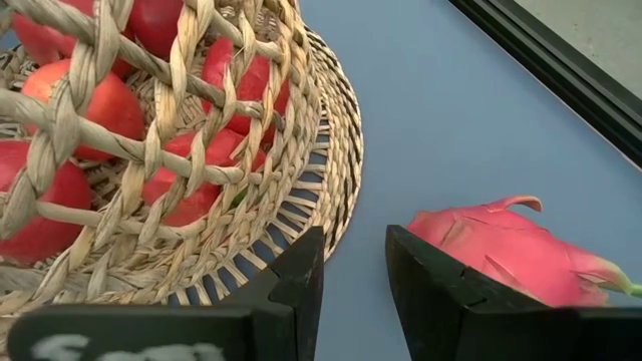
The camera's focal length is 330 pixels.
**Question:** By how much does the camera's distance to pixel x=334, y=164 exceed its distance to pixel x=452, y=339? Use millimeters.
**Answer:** about 217 millimetres

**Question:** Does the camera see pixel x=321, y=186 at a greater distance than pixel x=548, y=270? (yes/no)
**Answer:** yes

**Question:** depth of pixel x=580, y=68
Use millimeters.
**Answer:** about 296 millimetres

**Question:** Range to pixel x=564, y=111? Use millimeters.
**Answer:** about 297 millimetres

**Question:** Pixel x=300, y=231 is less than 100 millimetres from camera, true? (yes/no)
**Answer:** no

